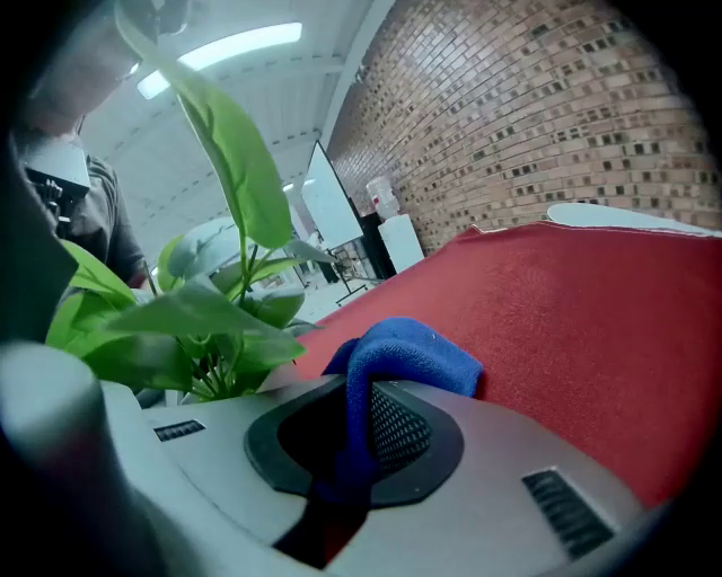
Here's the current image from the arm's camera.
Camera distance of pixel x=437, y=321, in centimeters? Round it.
Somewhere near 23 cm.
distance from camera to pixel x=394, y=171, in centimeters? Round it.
Its depth is about 207 cm.
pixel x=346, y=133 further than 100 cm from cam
yes
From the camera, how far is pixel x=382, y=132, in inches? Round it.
70 in from the camera.
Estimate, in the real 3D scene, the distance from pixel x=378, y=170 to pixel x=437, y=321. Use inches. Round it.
Around 112 in.
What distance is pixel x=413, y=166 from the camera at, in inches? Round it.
Looks like 69 in.
